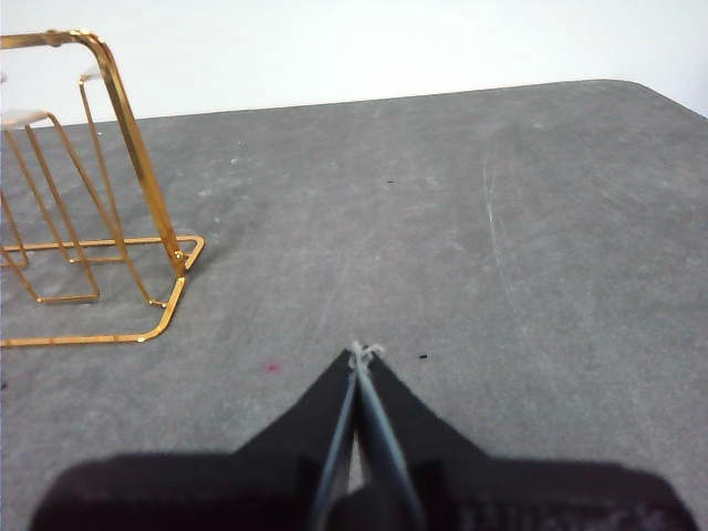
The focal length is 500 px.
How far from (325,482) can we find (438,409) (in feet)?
0.629

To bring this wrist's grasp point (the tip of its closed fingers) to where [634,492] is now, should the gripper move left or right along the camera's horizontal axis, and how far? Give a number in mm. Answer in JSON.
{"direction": "right", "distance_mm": 30}

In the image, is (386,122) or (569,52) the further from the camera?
(569,52)

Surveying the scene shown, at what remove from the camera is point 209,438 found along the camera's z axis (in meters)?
0.255

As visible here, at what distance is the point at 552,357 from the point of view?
28.7 cm

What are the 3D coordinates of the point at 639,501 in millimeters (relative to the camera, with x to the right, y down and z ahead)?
(30, 25, 53)

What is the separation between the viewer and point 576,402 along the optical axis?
0.856 ft

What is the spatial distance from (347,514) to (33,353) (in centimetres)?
29.3

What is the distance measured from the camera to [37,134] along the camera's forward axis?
2.241 feet

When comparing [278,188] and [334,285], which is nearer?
[334,285]

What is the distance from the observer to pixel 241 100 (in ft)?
2.341

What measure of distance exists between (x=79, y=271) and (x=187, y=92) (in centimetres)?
39.8

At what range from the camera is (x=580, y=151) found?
1.717 feet

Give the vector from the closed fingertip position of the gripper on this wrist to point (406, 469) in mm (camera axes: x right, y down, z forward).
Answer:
(7, 5, -59)

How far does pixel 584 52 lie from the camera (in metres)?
0.708

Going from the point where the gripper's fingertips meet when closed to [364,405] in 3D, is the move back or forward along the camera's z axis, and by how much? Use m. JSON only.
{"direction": "back", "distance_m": 0.027}

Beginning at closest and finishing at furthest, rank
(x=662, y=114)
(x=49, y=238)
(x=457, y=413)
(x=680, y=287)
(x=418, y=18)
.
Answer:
(x=457, y=413) → (x=680, y=287) → (x=49, y=238) → (x=662, y=114) → (x=418, y=18)

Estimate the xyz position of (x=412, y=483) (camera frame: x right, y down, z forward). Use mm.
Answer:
(7, 31, 71)

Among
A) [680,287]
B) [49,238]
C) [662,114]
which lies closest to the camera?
[680,287]

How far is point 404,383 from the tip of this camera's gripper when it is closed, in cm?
15.1

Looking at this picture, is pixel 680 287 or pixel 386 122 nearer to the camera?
pixel 680 287

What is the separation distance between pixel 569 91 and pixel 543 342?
523 mm

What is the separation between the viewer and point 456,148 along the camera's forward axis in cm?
55.1

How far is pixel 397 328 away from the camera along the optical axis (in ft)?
1.036

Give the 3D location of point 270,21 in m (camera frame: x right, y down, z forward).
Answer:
(-0.122, -0.319, 0.660)

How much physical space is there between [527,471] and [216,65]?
2.391 feet

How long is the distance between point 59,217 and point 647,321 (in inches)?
19.53
